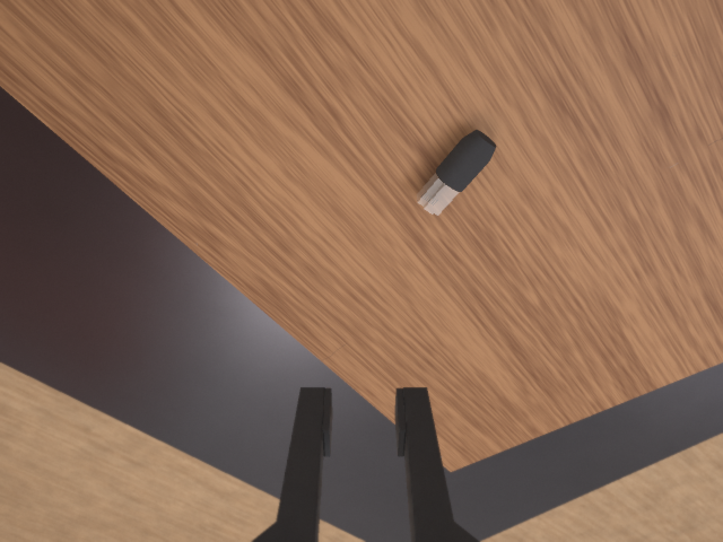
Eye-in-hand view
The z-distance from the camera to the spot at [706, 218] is 24.9 centimetres.
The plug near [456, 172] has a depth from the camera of 22.4 centimetres.
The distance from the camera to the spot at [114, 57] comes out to 21.0 centimetres.
